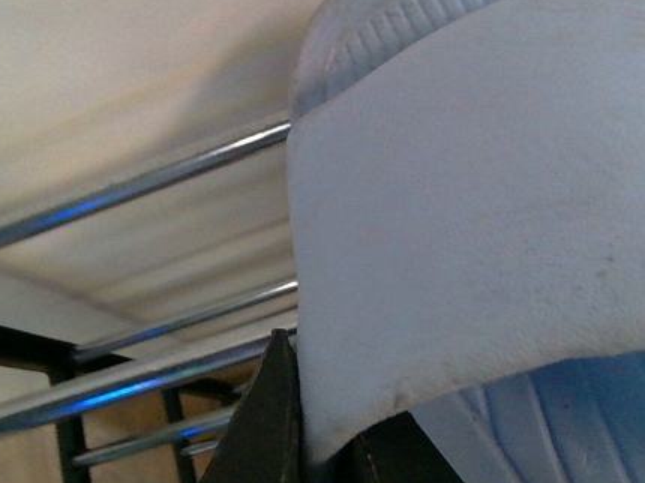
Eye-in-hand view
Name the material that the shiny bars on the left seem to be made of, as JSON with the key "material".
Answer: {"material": "metal"}
Distance of the chrome bars at x=56, y=216 relative to pixel x=557, y=276 in centimeters?
Answer: 15.3 cm.
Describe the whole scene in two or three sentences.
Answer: A large, pale bluish-white object with a worn lower edge fills much of the right side of the view. On the left, several shiny bars run diagonally in front of a cream-coloured surface, with some dark parts near the bottom. The image is somewhat dim and soft.
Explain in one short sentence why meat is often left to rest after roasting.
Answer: Resting lets the juices settle back through the meat, so less runs out when it is cut.
Is pixel x=471, y=72 in excess of 4 cm from the lens?
Answer: Yes.
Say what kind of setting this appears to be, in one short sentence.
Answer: It appears to be an indoor space with a pale wall or panel in the background.
Which one's nearer, pixel x=266, y=477 or the chrome bars at x=56, y=216?
Answer: Pixel x=266, y=477.
For this image, determine the depth of pixel x=557, y=276. (in centimeters)
Answer: 6.6 cm.
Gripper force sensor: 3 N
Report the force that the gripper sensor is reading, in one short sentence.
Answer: The gripper force sensor reads 3 N.
